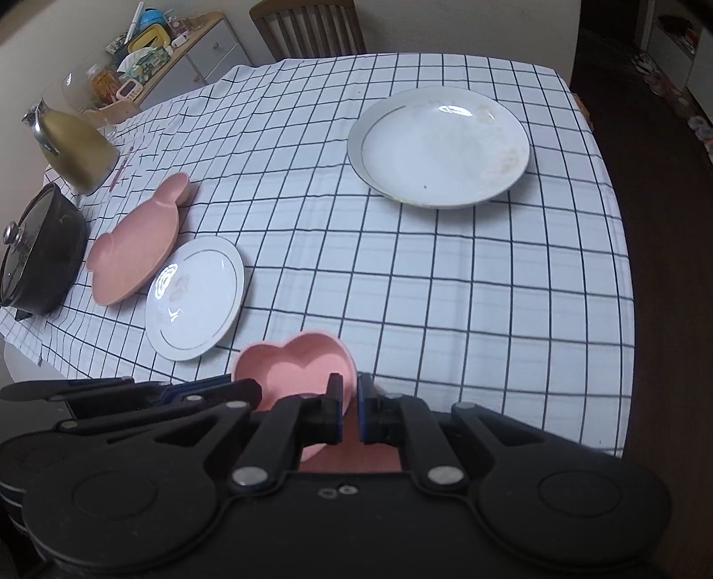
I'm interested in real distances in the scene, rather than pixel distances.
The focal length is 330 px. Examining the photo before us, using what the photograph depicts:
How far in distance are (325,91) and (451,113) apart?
0.722ft

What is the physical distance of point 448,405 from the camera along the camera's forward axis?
0.852ft

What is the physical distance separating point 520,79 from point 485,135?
0.178 metres

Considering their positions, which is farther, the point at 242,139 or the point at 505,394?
the point at 242,139

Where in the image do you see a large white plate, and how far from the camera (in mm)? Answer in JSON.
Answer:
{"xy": [439, 147], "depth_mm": 354}

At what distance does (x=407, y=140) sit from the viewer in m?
0.368

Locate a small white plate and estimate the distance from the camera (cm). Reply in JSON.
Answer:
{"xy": [195, 298], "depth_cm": 36.4}

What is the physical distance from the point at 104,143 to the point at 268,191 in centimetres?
55.5

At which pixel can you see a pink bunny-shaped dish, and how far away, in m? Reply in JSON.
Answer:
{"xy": [133, 250], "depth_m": 0.436}

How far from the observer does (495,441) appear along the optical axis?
2.67 inches

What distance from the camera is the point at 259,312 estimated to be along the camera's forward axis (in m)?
0.338

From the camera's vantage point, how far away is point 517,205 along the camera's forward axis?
305mm

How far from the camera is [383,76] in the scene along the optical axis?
438mm

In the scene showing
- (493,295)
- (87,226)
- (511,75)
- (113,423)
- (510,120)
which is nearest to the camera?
(113,423)

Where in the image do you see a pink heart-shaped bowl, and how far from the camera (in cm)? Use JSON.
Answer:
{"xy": [294, 365], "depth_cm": 17.4}

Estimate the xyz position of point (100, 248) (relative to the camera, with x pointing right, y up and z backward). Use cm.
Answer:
(-42.5, 9.3, -44.5)

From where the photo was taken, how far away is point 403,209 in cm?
33.8

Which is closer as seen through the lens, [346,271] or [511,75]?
[346,271]

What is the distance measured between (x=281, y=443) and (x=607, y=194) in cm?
40.5

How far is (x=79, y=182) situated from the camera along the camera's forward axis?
551mm

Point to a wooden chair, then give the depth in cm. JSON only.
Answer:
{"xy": [307, 27], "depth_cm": 90.1}

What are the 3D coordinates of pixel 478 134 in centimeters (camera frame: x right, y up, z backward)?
(15.3, 20.0, -33.8)

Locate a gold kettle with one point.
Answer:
(75,147)
